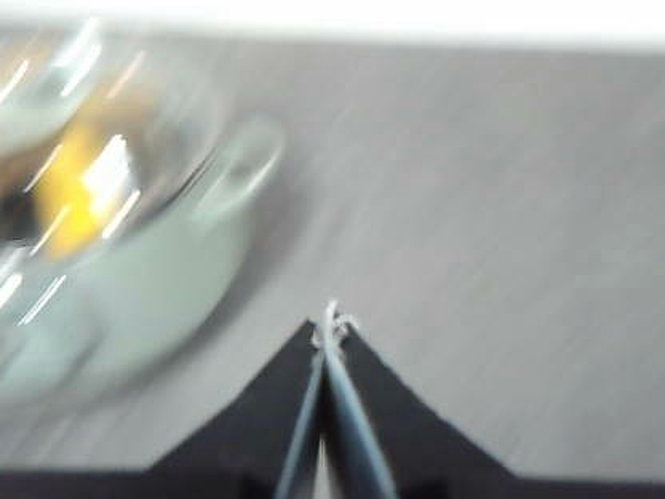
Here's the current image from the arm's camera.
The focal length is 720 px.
The spot at (x=320, y=34) lies at roughly 0.826 m from the camera.
Looking through the camera, the spot at (x=227, y=87) is about 0.759 m away.
The photo places the spot at (x=226, y=307) at a depth of 0.553 m.
Measured from the camera, the spot at (x=45, y=413) is 0.496 m away.
The camera is separated from the spot at (x=82, y=431) by 0.487 m.
